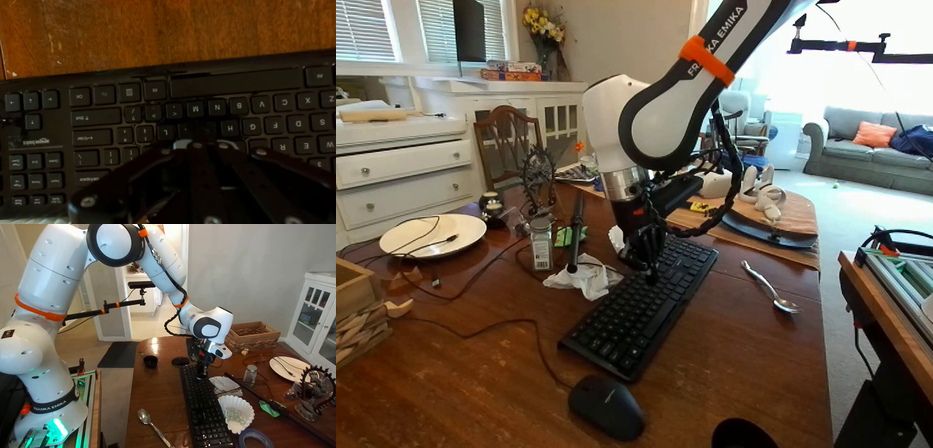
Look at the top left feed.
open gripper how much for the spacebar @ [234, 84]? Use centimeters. Approximately 1.7 cm.
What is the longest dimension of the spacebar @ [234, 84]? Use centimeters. It comes to about 11.0 cm.
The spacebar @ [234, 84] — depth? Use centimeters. Roughly 20.0 cm.
